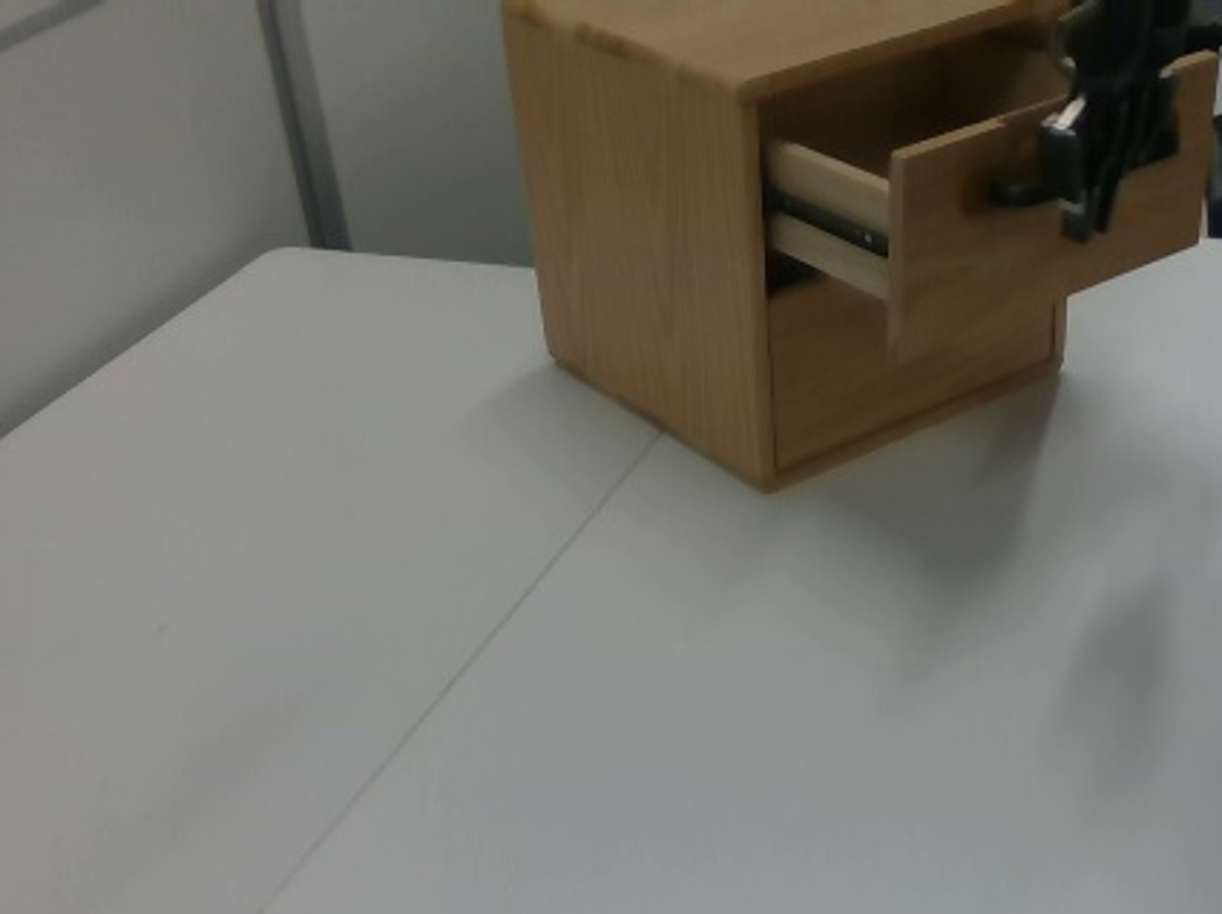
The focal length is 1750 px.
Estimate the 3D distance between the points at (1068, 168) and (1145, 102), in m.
0.073
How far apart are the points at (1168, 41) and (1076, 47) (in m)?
0.056
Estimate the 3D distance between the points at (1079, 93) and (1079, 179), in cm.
5.4
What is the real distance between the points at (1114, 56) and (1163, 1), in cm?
4.2
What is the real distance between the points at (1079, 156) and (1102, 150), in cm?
2.7
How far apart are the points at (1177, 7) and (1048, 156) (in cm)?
11.8
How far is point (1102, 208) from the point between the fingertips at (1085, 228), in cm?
1.7
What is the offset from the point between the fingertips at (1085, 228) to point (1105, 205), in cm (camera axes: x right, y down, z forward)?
1.2, -1.4, -0.8
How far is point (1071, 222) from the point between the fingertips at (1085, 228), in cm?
2.7
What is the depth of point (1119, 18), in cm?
108.0
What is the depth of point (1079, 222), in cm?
119.3
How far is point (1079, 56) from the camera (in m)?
1.110
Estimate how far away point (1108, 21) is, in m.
1.084
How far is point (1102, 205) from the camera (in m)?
1.214
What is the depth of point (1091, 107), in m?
1.120
